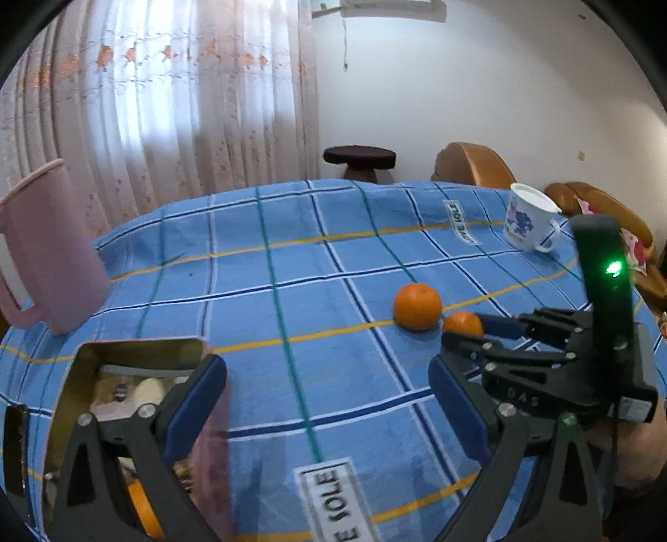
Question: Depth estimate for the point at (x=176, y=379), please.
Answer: 180 millimeters.

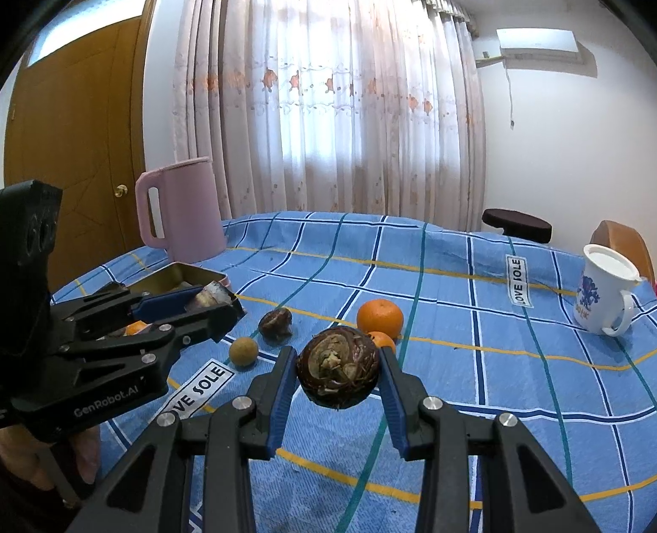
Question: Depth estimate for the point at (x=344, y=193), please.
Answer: 1404 millimeters.

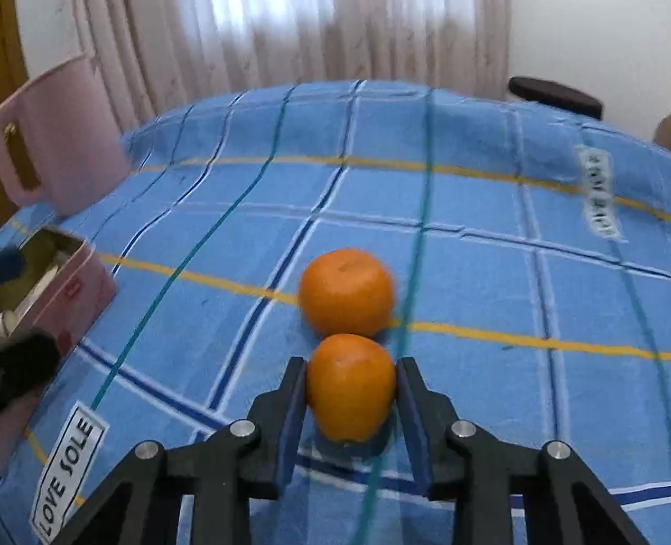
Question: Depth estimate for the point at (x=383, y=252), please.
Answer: 197 millimeters.

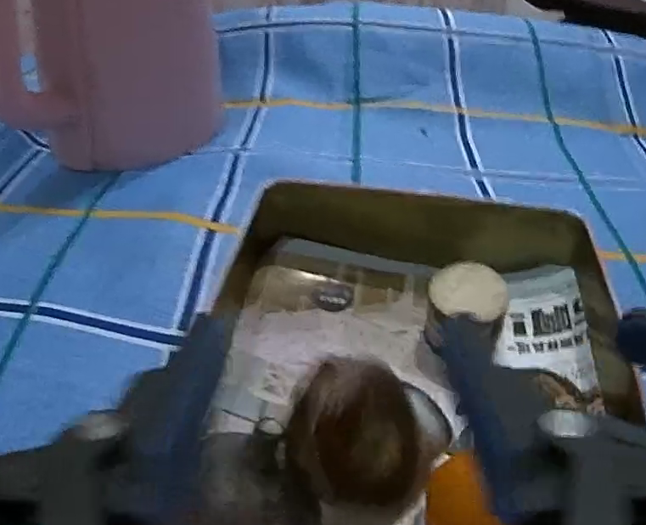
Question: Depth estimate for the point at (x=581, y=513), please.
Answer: 59 millimeters.

